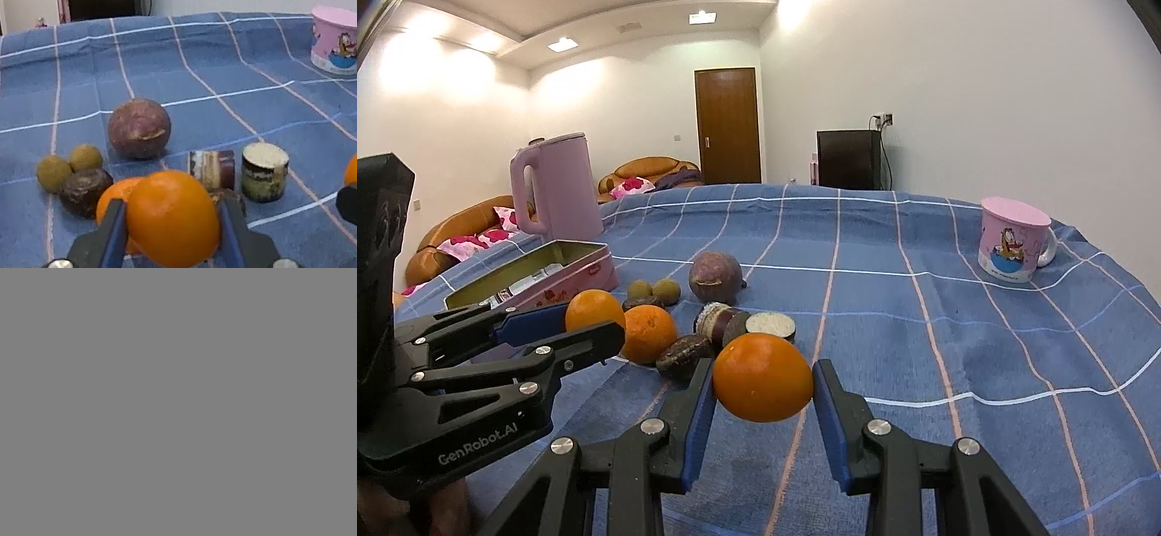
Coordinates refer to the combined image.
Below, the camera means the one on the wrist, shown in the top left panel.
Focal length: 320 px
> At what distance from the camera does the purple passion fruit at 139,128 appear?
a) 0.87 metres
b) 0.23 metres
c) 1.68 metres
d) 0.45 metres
b) 0.23 metres
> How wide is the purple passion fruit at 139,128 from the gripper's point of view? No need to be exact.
0.05 metres
